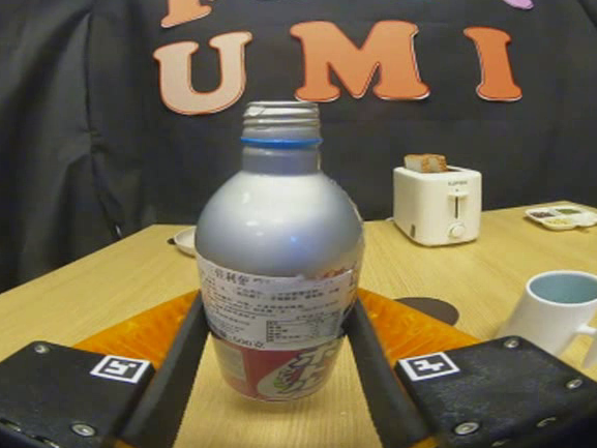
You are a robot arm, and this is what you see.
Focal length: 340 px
- Judging by the image, how wide do you think the silver juice bottle at (278, 242) is? Roughly is fine. Say it as you would aloud.
- Six centimetres
- Ranking the toaster at (439, 196) and the dark coaster at (435, 307) by distance from the camera, which comes out farther?
- The toaster
